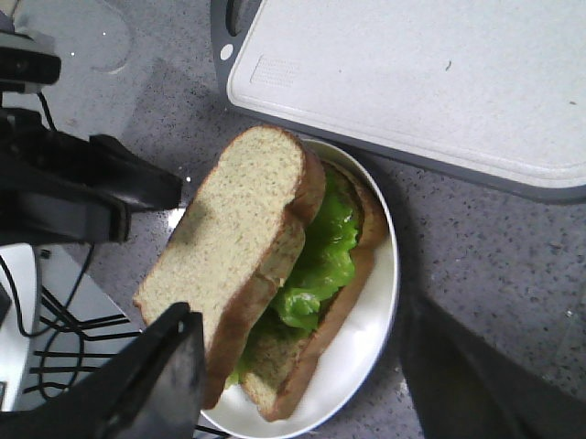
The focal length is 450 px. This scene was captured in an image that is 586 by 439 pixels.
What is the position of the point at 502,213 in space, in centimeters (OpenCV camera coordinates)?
(10.4, 0.2, 22.3)

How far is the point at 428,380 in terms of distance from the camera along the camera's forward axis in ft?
0.314

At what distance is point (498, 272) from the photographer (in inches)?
8.52

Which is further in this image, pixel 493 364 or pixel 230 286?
pixel 230 286

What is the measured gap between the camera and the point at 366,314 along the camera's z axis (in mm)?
245

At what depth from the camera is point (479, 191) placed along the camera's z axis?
0.233 metres

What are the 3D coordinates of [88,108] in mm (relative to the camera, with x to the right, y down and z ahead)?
(-253, -126, 569)

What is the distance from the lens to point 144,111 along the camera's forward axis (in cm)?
47.9

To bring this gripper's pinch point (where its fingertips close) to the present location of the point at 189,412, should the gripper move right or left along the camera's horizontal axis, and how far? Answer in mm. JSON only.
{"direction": "left", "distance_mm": 26}

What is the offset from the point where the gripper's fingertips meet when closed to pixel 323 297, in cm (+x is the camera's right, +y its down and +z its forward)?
(1.3, 1.1, 10.2)

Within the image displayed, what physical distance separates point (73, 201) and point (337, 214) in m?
0.137

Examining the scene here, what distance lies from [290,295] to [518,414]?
0.163m

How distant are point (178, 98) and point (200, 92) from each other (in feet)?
0.110

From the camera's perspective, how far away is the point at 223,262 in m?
0.235

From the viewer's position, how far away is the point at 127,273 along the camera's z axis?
0.411m

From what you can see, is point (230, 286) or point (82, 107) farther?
point (82, 107)

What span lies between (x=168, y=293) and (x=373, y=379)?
0.126 metres

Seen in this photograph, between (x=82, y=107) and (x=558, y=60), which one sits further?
(x=82, y=107)

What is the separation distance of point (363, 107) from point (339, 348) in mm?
148

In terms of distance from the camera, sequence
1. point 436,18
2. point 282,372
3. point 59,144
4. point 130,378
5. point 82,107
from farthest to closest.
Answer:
point 82,107 > point 59,144 > point 436,18 > point 282,372 > point 130,378

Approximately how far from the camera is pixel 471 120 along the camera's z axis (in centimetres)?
24.0

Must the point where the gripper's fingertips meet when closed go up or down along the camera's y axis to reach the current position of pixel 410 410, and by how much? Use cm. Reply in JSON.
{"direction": "down", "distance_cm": 6.7}

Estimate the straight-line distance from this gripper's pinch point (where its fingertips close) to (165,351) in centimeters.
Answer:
3.9

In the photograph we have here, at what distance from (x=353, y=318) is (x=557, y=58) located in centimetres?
16.7

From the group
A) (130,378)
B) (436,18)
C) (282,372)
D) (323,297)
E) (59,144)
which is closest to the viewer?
(130,378)

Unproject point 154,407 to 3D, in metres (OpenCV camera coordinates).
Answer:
(-0.025, 0.036, 0.083)

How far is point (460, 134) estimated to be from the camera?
0.790 feet
